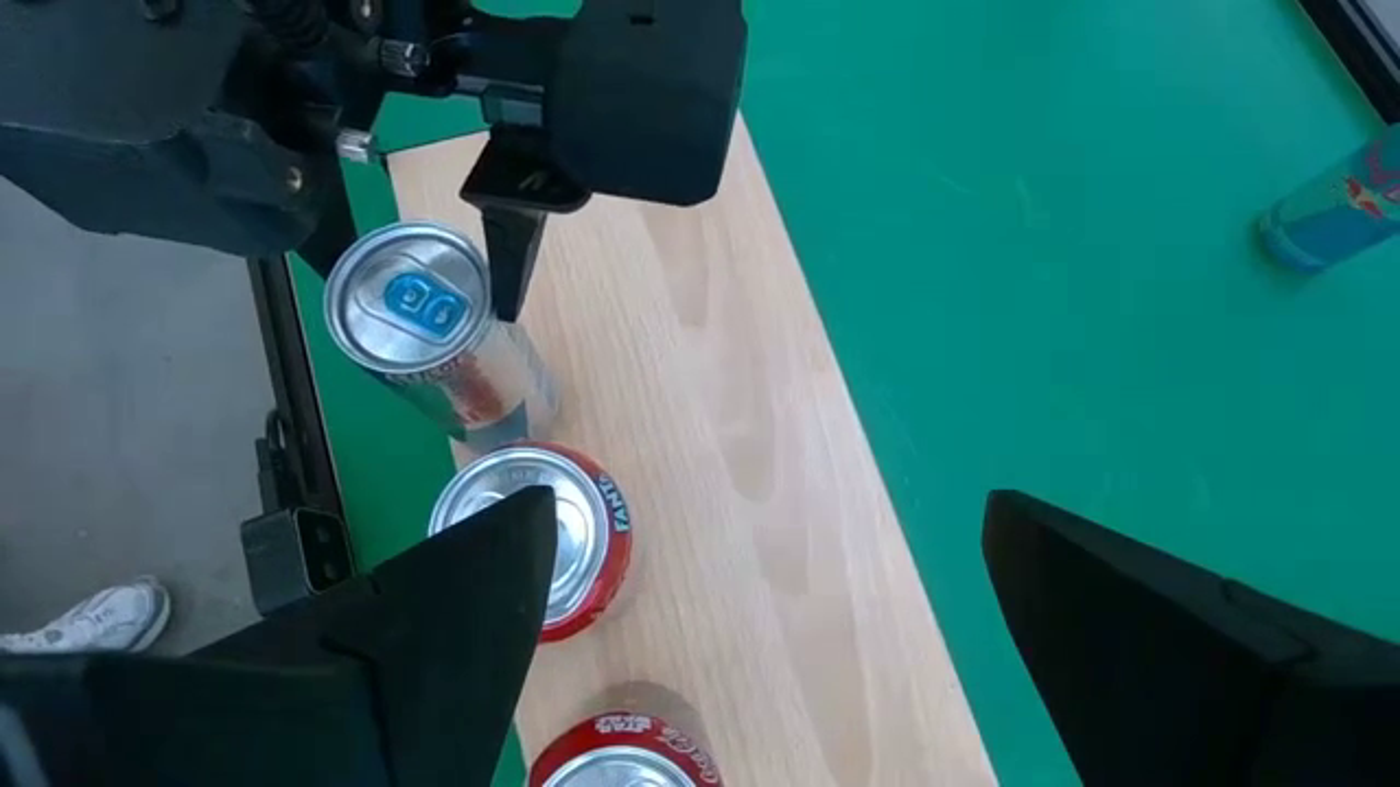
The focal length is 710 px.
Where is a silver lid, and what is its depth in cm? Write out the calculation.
Pixel: (410, 276)
Edges: (324, 298), (488, 298)
Span in the image = 488 - 324 = 164 px
Actual span ~ 4.9 cm
Distance from the camera = focal length * actual span / span in the image = 710 * 4.9 / 164 = 21.2 cm
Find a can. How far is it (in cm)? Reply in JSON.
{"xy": [416, 326], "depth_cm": 22.1}
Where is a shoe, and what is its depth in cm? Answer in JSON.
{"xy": [119, 621], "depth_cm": 98.0}
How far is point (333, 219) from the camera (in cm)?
21.7
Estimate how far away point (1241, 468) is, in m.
0.409
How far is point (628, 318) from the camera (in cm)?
37.1
